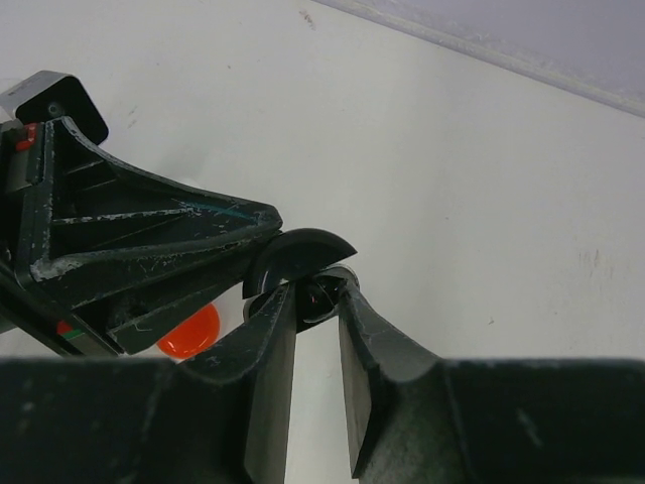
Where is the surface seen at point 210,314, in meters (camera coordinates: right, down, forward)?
(-0.086, 0.054, 0.301)

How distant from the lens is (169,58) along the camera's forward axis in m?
0.410

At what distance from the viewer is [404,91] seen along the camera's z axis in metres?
0.452

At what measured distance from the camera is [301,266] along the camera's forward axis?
0.149 m

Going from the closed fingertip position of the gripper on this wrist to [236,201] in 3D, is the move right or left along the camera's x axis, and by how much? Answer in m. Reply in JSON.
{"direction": "left", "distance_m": 0.032}

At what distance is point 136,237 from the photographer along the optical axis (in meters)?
0.148

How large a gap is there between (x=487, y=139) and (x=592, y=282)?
187 mm

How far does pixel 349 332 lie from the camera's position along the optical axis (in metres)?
0.100

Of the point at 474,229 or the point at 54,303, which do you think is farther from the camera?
the point at 474,229

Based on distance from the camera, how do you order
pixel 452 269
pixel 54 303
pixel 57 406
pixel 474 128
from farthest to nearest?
1. pixel 474 128
2. pixel 452 269
3. pixel 54 303
4. pixel 57 406

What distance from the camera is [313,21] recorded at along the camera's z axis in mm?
469

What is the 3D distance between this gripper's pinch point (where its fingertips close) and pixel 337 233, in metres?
0.219

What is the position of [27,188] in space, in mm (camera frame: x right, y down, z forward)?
(-112, -21, 148)

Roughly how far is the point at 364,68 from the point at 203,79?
18.2 cm

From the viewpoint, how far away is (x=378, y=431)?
0.190 ft

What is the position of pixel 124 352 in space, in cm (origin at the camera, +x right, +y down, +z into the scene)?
(-8.1, 4.5, 16.0)

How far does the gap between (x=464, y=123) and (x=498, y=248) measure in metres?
0.154

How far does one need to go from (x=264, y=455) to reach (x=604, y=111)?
1.995 feet

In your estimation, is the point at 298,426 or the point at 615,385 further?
the point at 298,426

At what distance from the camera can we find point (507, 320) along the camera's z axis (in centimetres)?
36.3

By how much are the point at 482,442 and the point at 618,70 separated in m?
0.601

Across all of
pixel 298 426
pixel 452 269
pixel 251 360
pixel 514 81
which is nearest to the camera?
pixel 251 360

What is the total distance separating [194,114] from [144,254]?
0.294 metres

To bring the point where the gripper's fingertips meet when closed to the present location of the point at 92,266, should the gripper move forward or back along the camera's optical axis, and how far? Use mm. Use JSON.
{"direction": "back", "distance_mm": 22}

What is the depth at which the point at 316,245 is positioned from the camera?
15.1 cm

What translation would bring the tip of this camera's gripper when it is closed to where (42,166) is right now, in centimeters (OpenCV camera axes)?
(-10.9, -4.7, 0.5)
